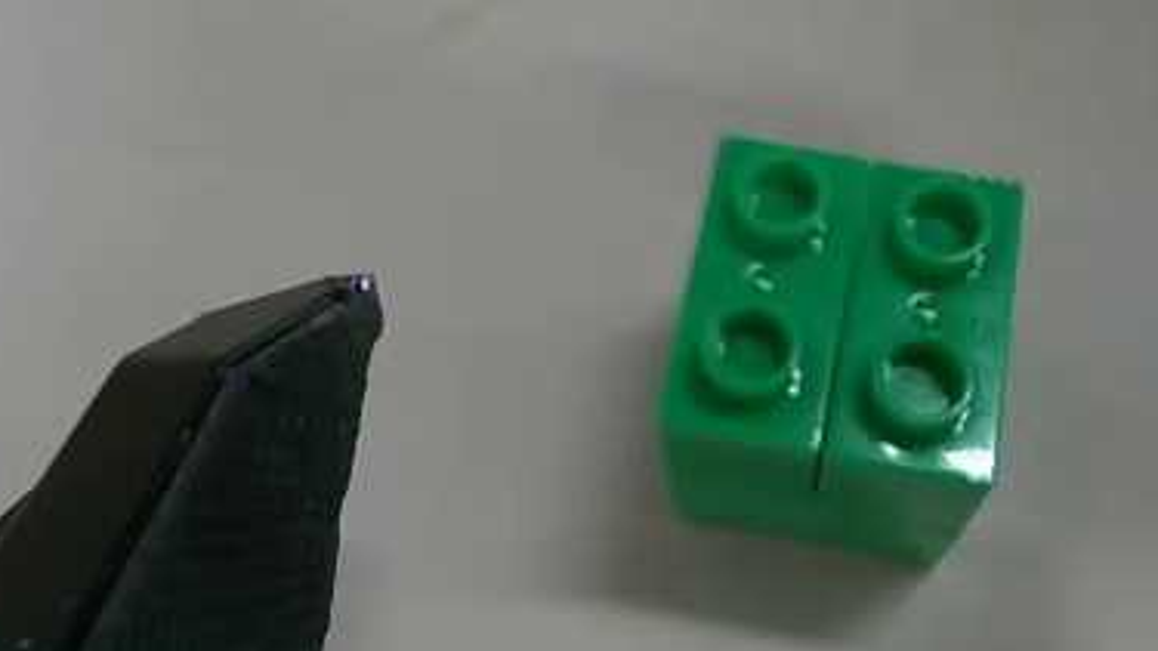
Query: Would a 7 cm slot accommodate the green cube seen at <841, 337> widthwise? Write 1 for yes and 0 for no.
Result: 1
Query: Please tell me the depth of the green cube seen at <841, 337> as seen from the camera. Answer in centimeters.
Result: 12 cm
